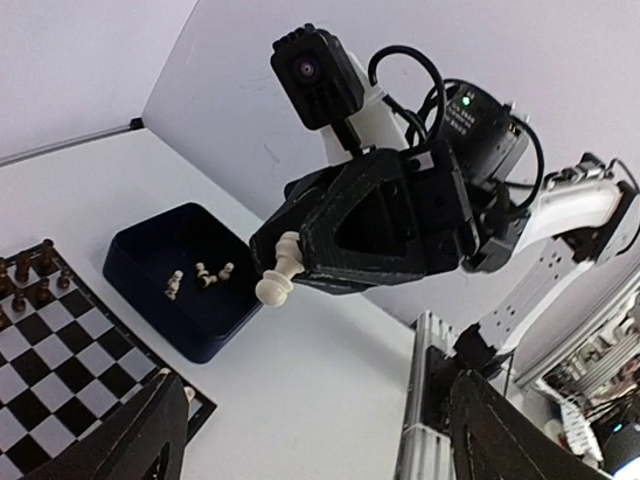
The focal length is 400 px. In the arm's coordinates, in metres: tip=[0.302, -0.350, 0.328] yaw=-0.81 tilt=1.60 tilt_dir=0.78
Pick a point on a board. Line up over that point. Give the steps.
Board: at (39, 381)
Going straight down, the gripper lands: below the picture
Error right in the picture ≈ -0.125 m
Error up in the picture ≈ 0.121 m
Picture right, in the arm's axes = (cos(yaw), sin(yaw)) = (cos(-0.81), sin(-0.81)) = (0.689, -0.724)
Picture up, in the arm's axes = (-sin(yaw), cos(yaw)) = (0.724, 0.689)
Move = error right × picture right + error up × picture up = -0.125 × (0.689, -0.724) + 0.121 × (0.724, 0.689) = (0.001, 0.174) m
New position = tip + move = (0.302, -0.350) + (0.001, 0.174) = (0.303, -0.176) m
Length of the move = √(0.001² + 0.174²) = 0.174 m
Lined up before moving (within 0.02 m)? 0.174 ≥ 0.02, so no
